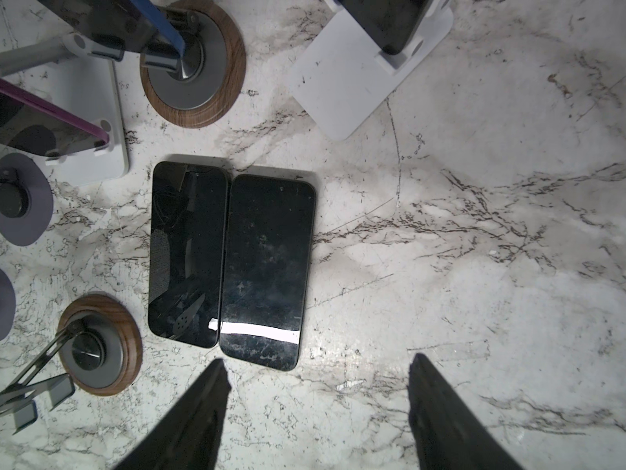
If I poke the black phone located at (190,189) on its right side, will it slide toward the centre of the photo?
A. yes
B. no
B
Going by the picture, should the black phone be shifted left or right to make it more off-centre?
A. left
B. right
A
